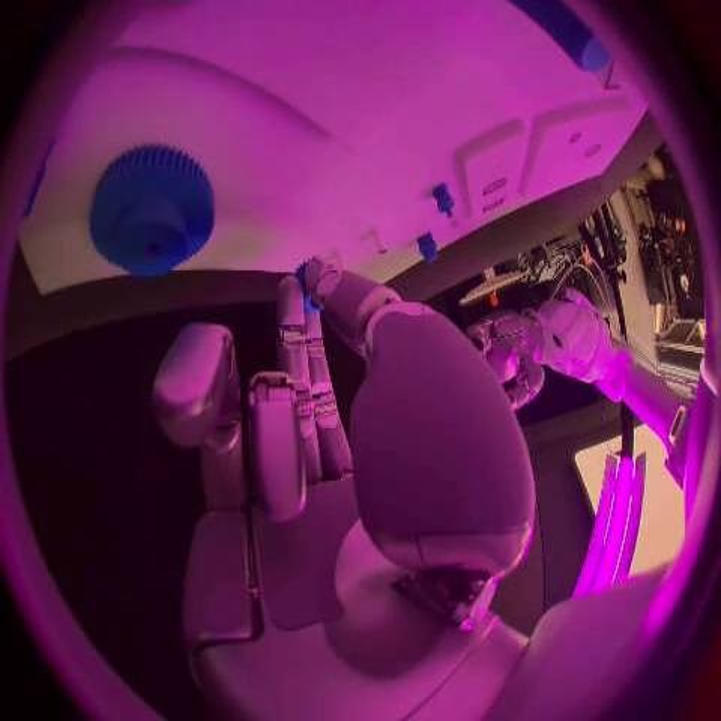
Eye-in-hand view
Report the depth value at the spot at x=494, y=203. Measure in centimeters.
About 16.5 centimeters
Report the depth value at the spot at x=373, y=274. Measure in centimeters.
About 27.4 centimeters
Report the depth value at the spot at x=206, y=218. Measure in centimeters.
About 6.8 centimeters
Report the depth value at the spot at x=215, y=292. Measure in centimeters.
About 16.1 centimeters
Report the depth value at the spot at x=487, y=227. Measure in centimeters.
About 23.4 centimeters
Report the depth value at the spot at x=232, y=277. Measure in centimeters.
About 15.4 centimeters
